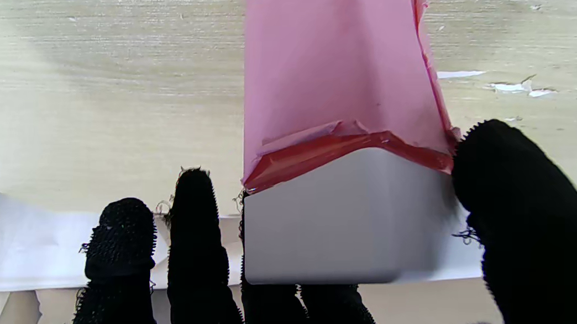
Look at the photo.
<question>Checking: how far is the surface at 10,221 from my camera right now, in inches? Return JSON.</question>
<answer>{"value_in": 20.2}</answer>
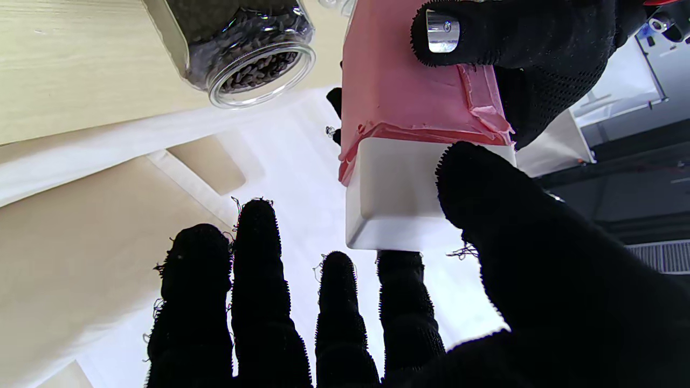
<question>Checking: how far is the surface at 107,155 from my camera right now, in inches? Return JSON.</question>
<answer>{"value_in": 17.8}</answer>
